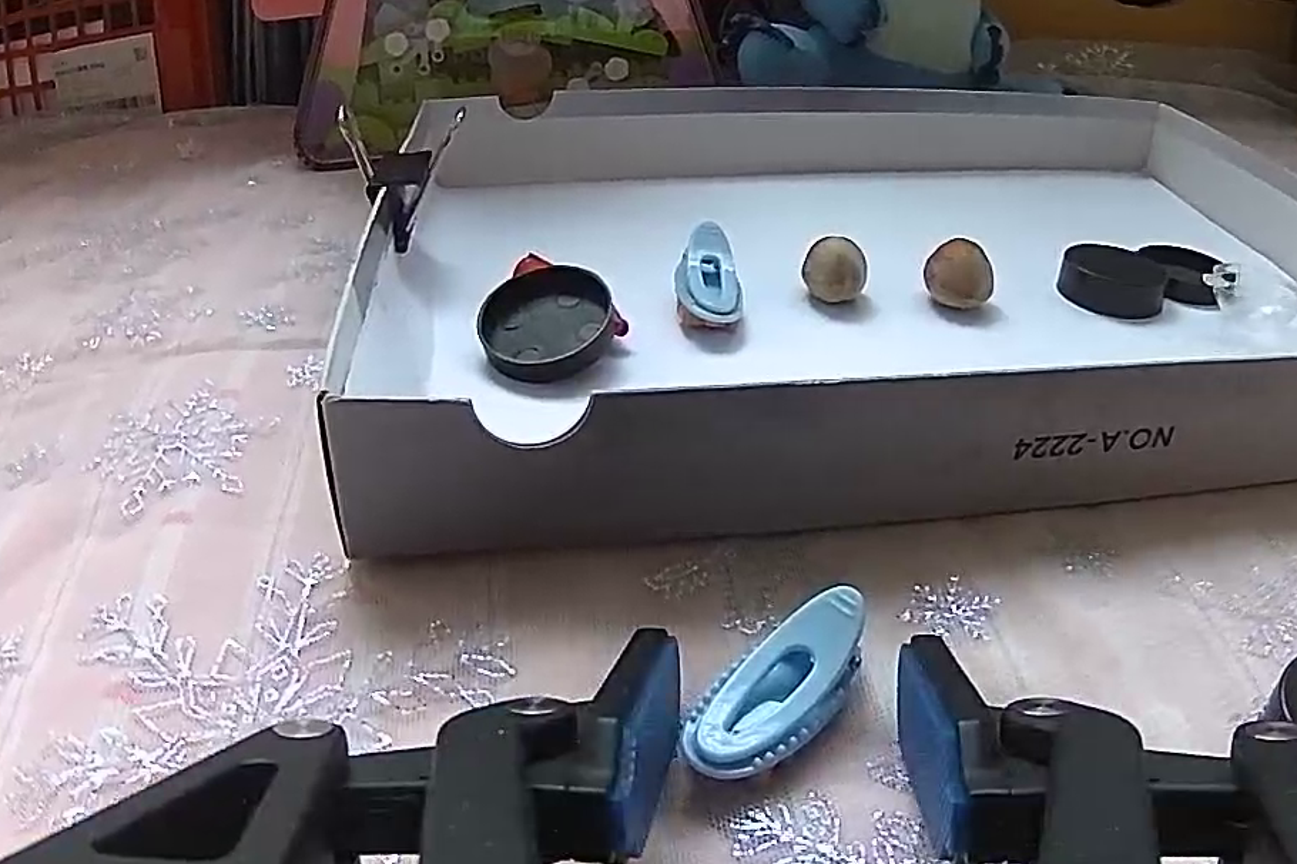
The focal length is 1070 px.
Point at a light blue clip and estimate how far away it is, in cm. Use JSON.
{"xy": [783, 693], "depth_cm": 16.3}
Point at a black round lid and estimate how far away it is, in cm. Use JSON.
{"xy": [1106, 281], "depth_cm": 30.4}
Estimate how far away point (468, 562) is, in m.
0.191
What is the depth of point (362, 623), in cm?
17.4
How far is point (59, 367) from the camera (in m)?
0.240
